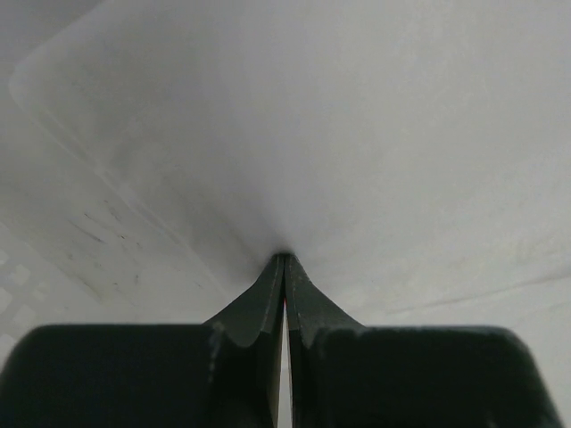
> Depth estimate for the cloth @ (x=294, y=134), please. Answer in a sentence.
The cloth @ (x=294, y=134) sits 4.4 in from the camera.
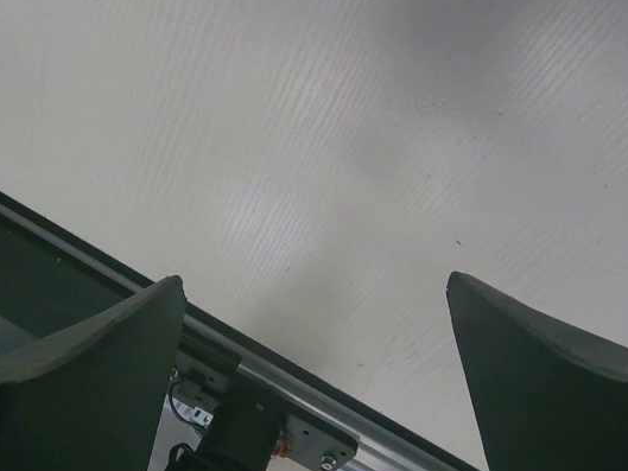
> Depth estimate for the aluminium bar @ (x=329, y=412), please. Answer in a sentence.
The aluminium bar @ (x=329, y=412) sits 16.3 in from the camera.
